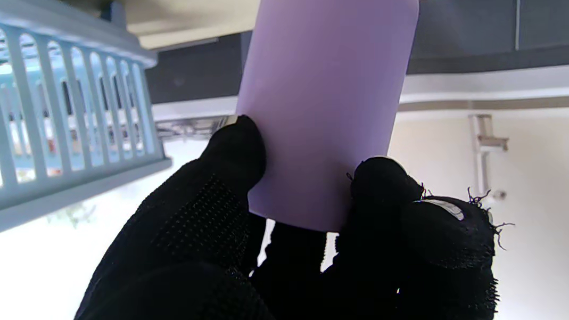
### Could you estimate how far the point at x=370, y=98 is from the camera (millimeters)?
Approx. 111mm

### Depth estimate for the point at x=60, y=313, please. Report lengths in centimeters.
Approx. 73.6cm

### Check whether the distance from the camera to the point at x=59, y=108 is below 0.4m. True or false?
True

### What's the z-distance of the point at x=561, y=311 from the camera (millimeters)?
Approx. 366mm

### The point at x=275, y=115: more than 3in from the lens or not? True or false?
True

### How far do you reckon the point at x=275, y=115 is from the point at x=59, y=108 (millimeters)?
Approx. 196mm

